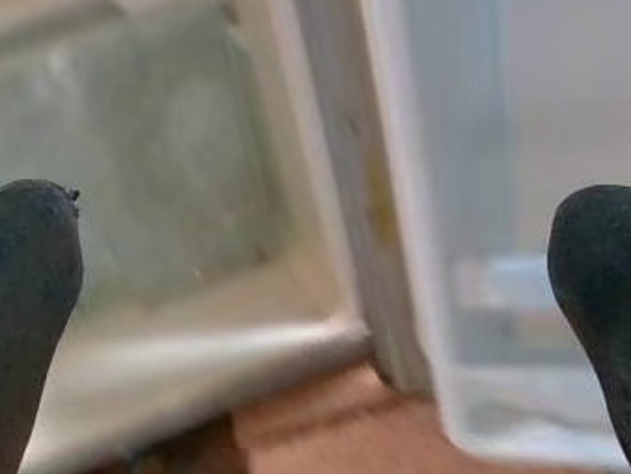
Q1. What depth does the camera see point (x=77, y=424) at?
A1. About 51.0 cm.

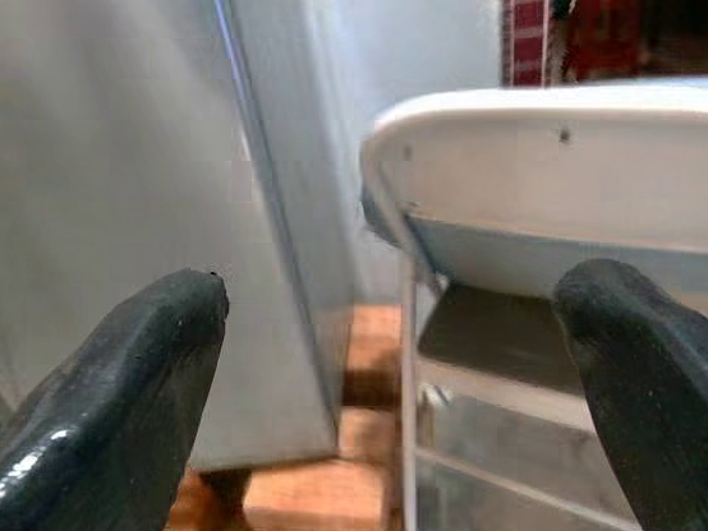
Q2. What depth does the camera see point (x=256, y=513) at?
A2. About 77.2 cm.

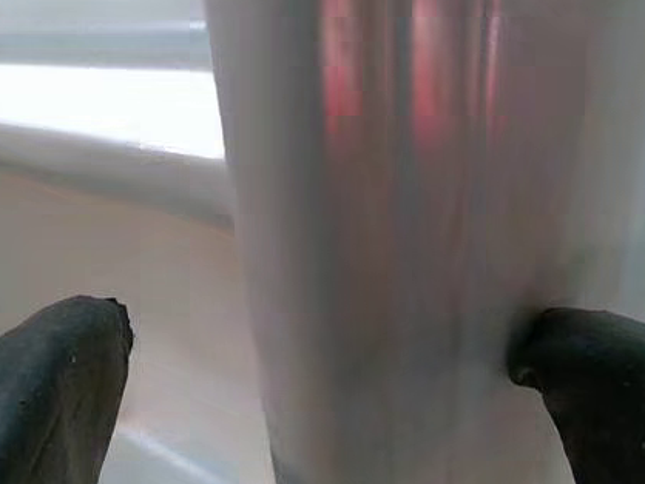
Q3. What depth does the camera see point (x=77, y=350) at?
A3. About 7.6 cm.

